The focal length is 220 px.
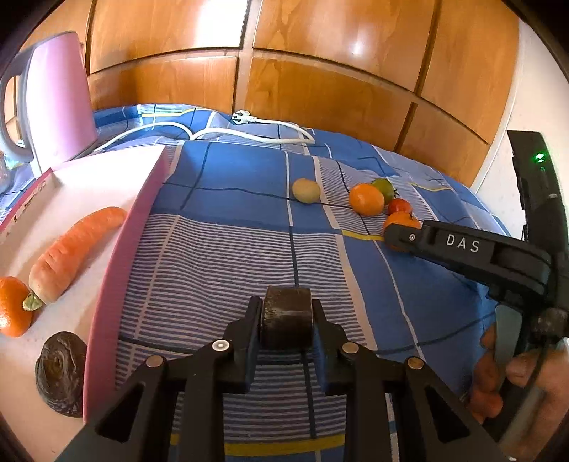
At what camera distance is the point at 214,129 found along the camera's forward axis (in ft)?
0.781

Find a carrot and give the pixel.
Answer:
(71, 252)

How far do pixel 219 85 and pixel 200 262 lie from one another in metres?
0.387

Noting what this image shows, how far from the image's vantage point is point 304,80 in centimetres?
33.7

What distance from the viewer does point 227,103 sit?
14.20 inches

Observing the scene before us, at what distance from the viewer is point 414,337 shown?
11.9 cm

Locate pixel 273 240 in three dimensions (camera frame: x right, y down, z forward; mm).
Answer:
(-7, -5, 167)

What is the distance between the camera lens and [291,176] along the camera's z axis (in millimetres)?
234

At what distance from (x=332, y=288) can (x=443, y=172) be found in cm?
61.7

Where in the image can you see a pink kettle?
(60, 95)

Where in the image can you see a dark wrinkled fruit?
(60, 373)

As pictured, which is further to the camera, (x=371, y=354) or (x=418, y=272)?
(x=418, y=272)

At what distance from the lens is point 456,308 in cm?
14.0

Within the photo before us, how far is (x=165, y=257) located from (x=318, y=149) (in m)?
0.279

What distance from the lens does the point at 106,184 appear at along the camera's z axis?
171mm

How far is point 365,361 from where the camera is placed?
67 mm

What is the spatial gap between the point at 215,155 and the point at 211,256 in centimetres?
14.5

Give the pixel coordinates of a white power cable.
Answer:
[242, 118]

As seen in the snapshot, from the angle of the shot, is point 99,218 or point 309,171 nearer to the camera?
point 99,218

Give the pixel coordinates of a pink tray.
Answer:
[117,269]

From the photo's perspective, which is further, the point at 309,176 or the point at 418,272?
the point at 309,176

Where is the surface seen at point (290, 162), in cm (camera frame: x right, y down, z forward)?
(0.9, -10.3, 24.9)
